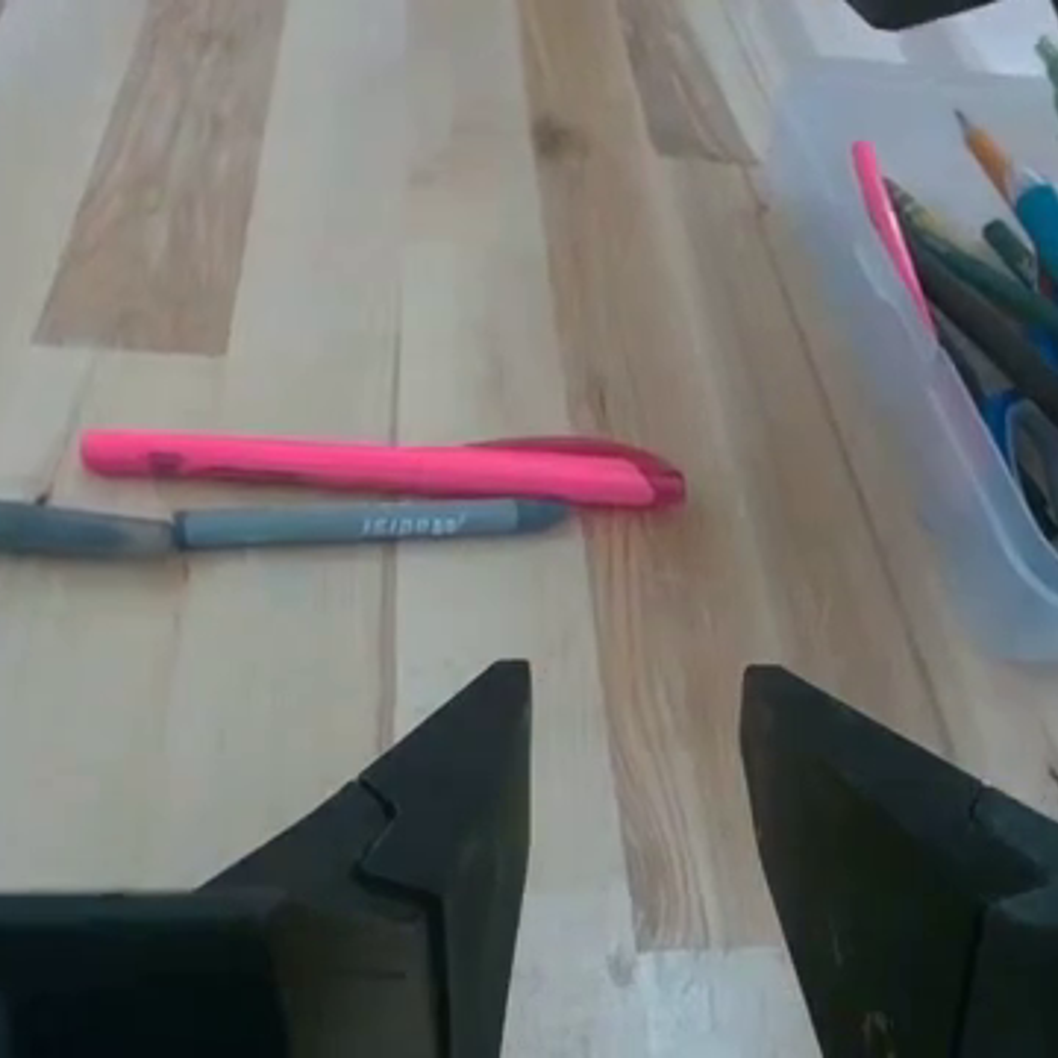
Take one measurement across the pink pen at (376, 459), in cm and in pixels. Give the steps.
True size ≈ 13.9 cm
Edges: (80, 442), (682, 477)
Apparent size = √((682 − 80)² + (477 − 442)²) = 603 px
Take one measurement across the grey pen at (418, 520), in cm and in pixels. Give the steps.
True size ≈ 8.6 cm
Edges: (177, 530), (565, 514)
Apparent size = √((565 − 177)² + (530 − 514)²) = 388 px
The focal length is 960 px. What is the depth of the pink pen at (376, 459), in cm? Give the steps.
Distance = focal length × true size / apparent size = 960 × 13.9 / 603 = 22.1 cm
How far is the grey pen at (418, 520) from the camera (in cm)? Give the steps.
Distance = focal length × true size / apparent size = 960 × 8.6 / 388 = 21.3 cm
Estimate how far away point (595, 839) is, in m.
0.18
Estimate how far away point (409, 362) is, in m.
0.25
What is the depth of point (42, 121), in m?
0.29
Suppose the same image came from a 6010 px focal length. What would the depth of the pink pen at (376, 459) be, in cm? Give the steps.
Distance = focal length × true size / apparent size = 6010 × 13.9 / 603 = 138.5 cm
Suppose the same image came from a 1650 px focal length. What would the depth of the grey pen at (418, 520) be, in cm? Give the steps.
Distance = focal length × true size / apparent size = 1650 × 8.6 / 388 = 36.6 cm
